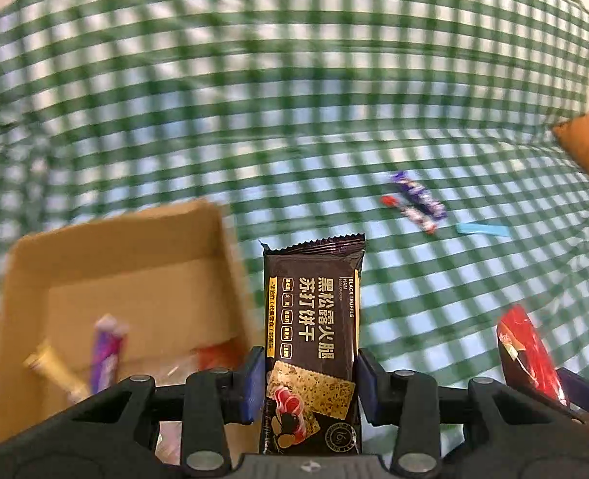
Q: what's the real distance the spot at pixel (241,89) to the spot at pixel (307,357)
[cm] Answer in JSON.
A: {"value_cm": 58.2}
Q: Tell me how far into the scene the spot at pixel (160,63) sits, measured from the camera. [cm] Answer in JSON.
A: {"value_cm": 54.6}
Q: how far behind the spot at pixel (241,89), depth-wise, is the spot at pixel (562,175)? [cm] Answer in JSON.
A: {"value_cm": 10.3}
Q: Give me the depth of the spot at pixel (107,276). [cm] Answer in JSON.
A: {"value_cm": 45.2}
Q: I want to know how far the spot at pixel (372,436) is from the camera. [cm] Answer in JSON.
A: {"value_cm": 35.6}
